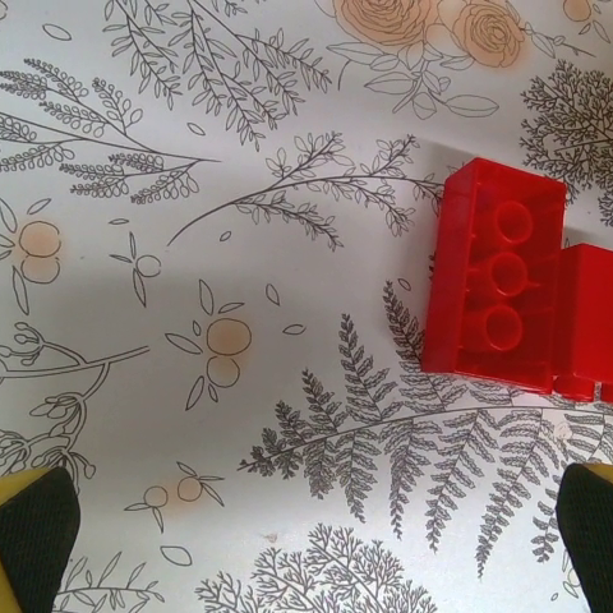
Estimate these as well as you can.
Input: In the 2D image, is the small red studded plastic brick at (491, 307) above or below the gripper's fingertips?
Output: above
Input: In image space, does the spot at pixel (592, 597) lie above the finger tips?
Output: no
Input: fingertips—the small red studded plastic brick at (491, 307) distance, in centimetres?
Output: 8.0
